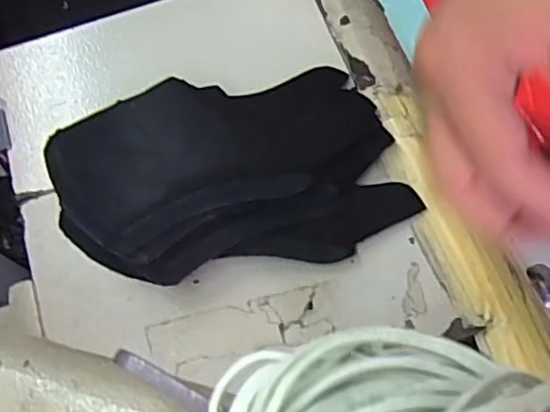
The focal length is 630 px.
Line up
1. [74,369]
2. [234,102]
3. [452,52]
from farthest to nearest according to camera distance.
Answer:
[234,102] > [452,52] > [74,369]

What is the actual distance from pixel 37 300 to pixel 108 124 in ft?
0.28

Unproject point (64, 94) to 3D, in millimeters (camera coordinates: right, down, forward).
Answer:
(-109, -58, 324)

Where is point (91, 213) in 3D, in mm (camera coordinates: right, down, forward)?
(-79, 3, 270)

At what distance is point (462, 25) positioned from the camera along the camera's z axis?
0.607 ft

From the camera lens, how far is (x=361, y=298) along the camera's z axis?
0.28 meters

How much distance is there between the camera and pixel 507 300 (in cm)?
27.3

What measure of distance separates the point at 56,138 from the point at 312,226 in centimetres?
12.3

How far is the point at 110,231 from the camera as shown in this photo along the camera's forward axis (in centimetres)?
26.7

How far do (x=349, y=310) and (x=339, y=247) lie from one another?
2.8 cm

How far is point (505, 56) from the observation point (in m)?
0.18

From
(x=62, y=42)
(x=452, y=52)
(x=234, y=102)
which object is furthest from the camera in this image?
(x=62, y=42)

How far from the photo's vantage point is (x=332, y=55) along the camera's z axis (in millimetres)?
320

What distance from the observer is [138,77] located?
31.8 cm

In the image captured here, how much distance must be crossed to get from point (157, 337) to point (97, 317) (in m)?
0.03

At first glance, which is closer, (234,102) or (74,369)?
(74,369)

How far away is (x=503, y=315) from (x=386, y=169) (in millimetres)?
83

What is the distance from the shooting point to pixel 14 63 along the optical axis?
336 mm

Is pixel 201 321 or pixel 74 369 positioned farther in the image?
pixel 201 321

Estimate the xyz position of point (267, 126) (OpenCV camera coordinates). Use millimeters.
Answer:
(-3, -36, 282)

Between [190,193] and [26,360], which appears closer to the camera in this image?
[26,360]

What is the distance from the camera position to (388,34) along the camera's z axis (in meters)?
0.34

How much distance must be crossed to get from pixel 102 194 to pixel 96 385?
132 mm
